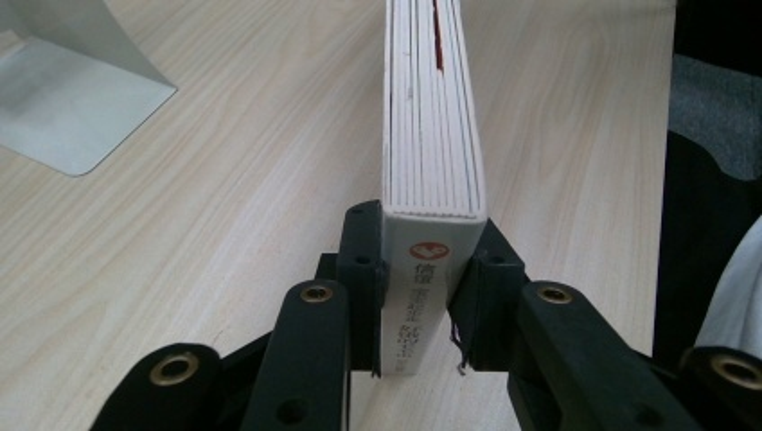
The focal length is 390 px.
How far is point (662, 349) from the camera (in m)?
0.233
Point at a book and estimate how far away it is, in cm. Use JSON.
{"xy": [432, 200], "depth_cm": 7.3}
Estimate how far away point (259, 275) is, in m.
0.192
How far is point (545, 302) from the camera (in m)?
0.071
